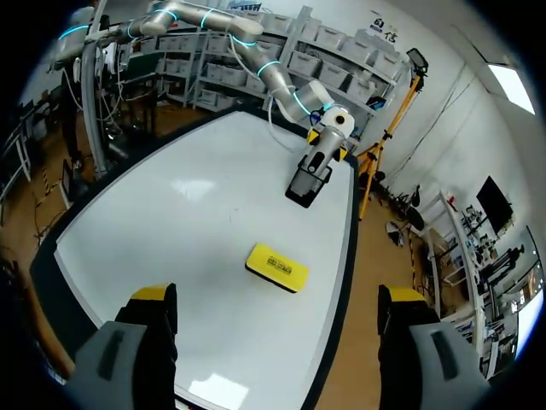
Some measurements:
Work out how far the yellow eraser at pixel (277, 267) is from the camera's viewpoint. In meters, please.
0.305m
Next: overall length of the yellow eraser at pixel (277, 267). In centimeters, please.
11.1cm
